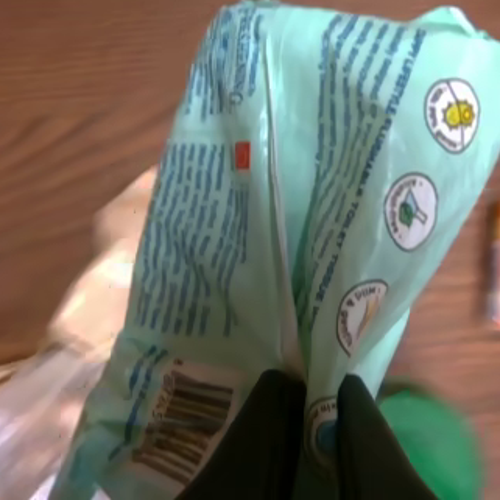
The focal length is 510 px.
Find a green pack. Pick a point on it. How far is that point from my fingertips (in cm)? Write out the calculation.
Where the fingertips would meet: pixel (306, 400), depth ~ 9.5 cm
Green pack: pixel (349, 111), depth ~ 9.4 cm
Ahead = object depth - fingertip depth = 9.4 - 9.5 = -0.1 cm
Right of the fingertips ~ 0.8 cm
Down from the fingertips ~ -5.4 cm
Straight-line distance = sqrt(ahead**2 + right**2 + down**2) = sqrt((-0.1)**2 + 0.8**2 + (-5.4)**2) = 5.5 cm
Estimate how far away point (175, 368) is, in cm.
10.2
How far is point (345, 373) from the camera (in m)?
0.087
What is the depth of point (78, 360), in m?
0.235
